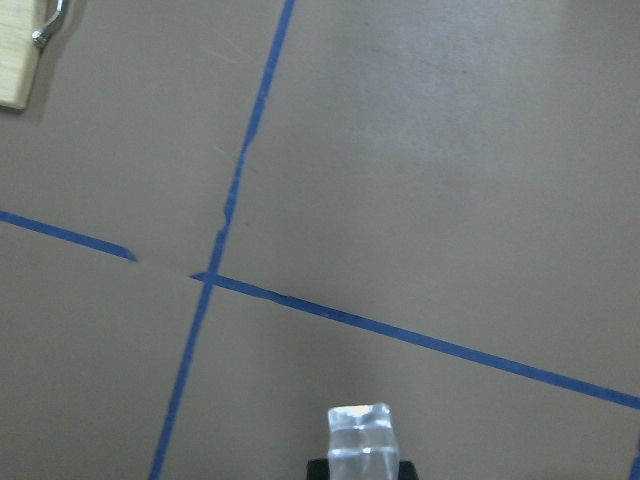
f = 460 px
i need the depth for the point at <472, 101>
A. 0.219 meters
B. 0.415 meters
B
I want to know how far the point at <41, 211> is from the camera.
A. 0.444 meters
B. 0.262 meters
A
Tell me the distance from the viewpoint to the point at <193, 351>.
A. 0.425 meters
B. 0.130 meters
C. 0.235 meters
D. 0.768 meters
A
How far are the point at <185, 162> and the point at <41, 211> from each other?
A. 0.149 meters
B. 0.601 meters
C. 0.299 meters
A
Any idea how far the point at <573, 268> is from the point at <133, 242>?
A. 0.800 meters
B. 0.564 meters
C. 0.397 meters
C
Could you tell me how far apart the point at <302, 246> and the point at <193, 351> really are?
A. 0.139 meters
B. 0.064 meters
C. 0.302 meters
A
What's the distance to the point at <302, 246> from the camera position?
A. 0.422 meters
B. 0.281 meters
A
How much distance separates the camera from the point at <185, 162>?
A. 0.199 meters
B. 0.042 meters
C. 0.091 meters
D. 0.435 meters
D
